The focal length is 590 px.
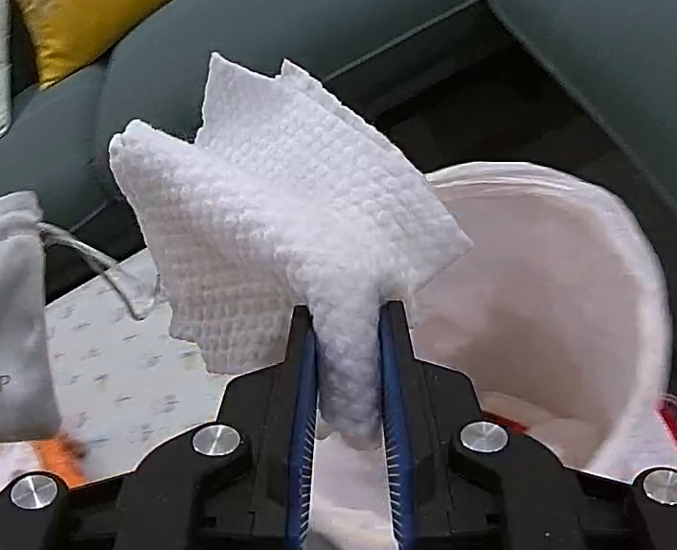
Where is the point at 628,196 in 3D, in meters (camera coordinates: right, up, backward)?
(0.464, 0.112, -0.866)

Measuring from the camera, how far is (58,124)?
3.237ft

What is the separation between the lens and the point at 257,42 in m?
0.834

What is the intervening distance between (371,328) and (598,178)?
0.916 metres

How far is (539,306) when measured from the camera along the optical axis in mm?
465

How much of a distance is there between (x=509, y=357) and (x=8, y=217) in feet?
1.404

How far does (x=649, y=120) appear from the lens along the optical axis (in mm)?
494

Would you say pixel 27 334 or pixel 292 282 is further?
pixel 27 334

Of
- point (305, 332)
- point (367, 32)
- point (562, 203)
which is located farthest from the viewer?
point (367, 32)

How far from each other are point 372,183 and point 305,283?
0.031m

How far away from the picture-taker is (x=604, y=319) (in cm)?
39.2

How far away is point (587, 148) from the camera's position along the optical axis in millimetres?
954

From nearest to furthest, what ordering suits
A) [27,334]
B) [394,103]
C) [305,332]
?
[305,332] → [27,334] → [394,103]

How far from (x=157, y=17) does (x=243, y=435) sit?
111.1cm

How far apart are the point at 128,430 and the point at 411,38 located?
66.6 cm

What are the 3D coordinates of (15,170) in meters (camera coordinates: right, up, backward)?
(-0.593, 0.172, -0.965)

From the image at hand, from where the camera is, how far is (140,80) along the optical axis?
36.12 inches

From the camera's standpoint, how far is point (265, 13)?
2.788 feet

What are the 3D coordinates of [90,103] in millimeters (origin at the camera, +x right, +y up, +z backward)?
(-461, 304, -998)

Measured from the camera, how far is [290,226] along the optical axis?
0.125 m

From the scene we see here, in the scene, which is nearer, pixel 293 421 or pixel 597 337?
pixel 293 421

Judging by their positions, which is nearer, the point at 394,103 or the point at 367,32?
the point at 367,32

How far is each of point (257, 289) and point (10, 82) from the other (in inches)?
52.95
